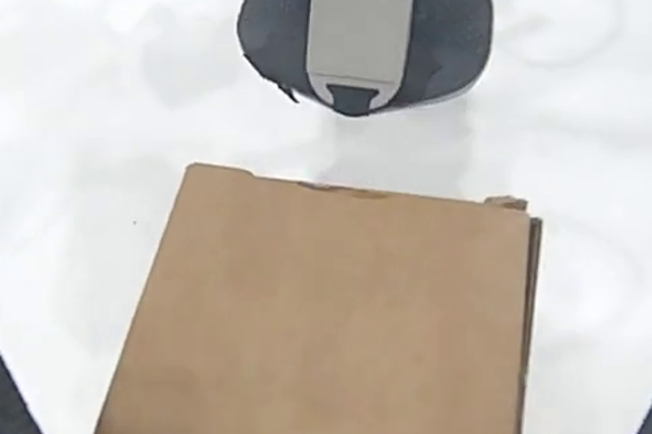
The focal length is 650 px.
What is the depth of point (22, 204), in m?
0.245
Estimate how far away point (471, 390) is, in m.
0.124
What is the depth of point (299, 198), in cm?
14.3
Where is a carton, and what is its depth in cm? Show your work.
Location: (318, 382)
Opposite edges: (120, 359), (522, 405)
Size in pixels = √((522 - 120)² + (405 - 359)²) = 405 px
Actual size ≈ 7.9 cm
Depth = focal length × actual size / size in pixels = 650 × 7.9 / 405 = 12.7 cm
